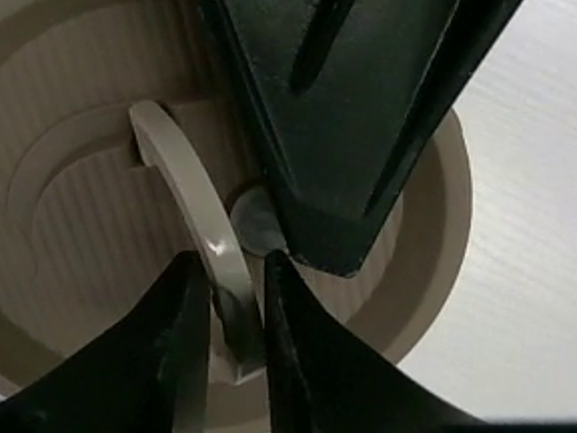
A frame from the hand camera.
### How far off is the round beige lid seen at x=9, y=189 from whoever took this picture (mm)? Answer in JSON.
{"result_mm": 141}

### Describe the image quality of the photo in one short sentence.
The image is somewhat soft and grainy, with dim areas on the left.

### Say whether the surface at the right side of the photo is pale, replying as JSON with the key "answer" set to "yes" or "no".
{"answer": "yes"}

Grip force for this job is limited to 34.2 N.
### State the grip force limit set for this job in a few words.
34.2 N

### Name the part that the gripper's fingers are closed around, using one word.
Handle

